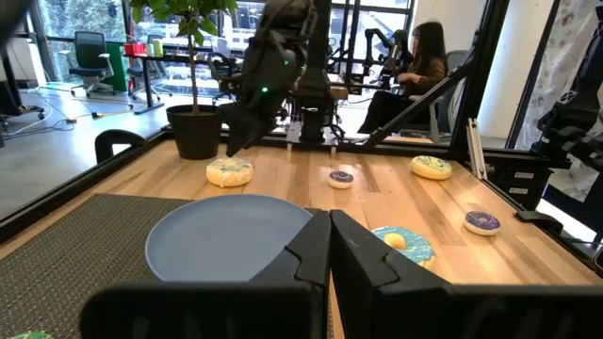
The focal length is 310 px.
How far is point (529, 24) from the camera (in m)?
3.183
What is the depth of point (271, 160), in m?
0.670
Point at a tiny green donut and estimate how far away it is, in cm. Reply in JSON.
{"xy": [419, 252], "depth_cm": 34.6}
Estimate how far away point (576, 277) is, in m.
0.370
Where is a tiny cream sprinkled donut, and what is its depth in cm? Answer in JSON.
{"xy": [340, 180], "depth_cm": 57.0}
